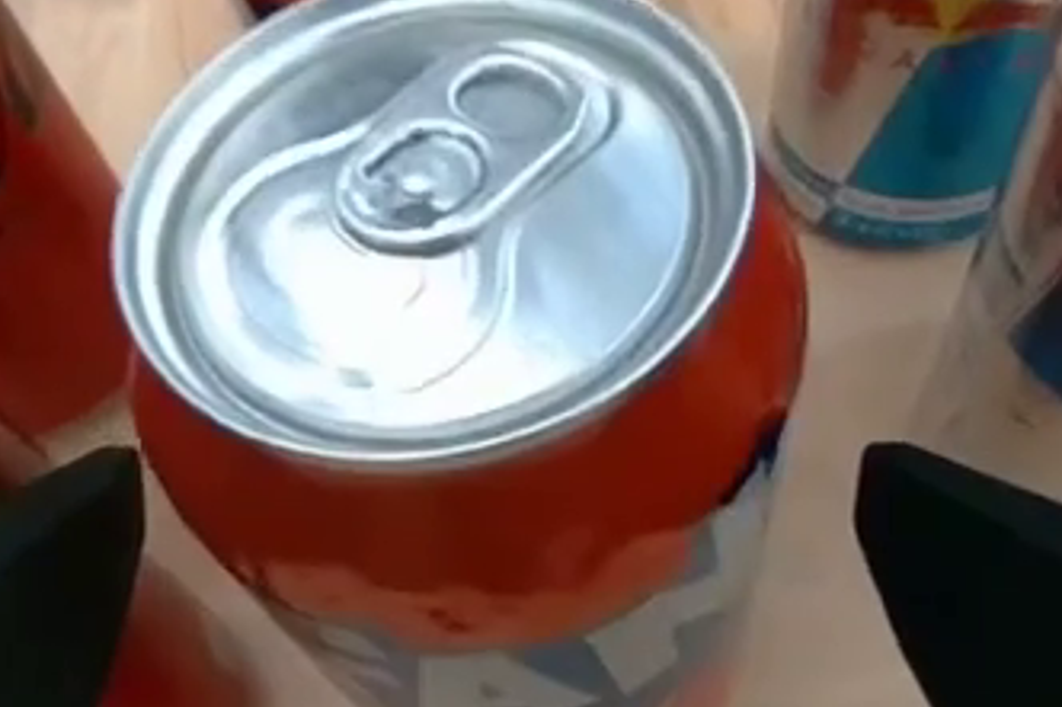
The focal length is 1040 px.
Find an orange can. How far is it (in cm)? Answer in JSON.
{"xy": [455, 366], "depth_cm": 8.2}
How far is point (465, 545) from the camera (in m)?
0.085
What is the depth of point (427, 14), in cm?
10.1
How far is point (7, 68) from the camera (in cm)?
18.7
